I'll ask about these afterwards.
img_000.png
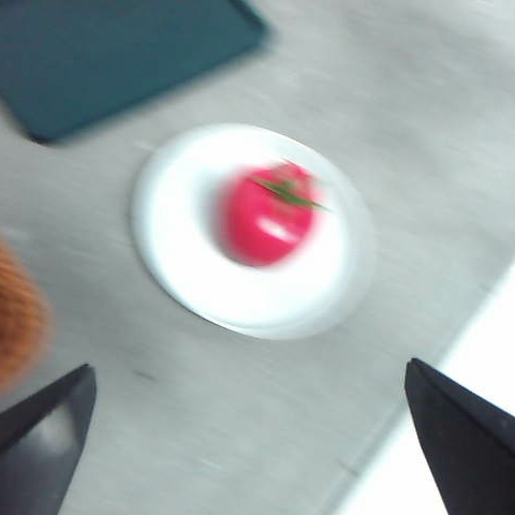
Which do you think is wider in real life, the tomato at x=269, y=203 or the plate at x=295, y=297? plate
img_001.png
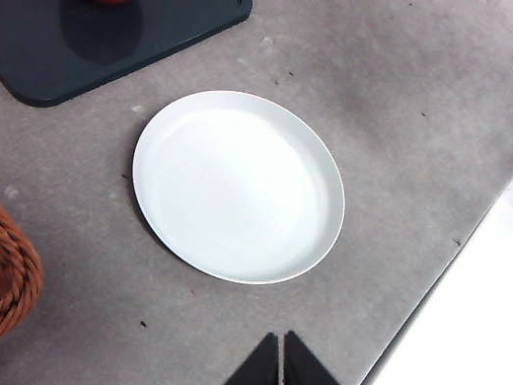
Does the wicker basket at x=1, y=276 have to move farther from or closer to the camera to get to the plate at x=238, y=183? farther
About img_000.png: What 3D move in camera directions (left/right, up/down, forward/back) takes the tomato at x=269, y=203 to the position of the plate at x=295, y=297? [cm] right 2.2 / down 7.1 / forward 3.9
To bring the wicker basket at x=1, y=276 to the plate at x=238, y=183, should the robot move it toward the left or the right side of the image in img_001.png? right
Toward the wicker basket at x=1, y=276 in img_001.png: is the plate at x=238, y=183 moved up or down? down
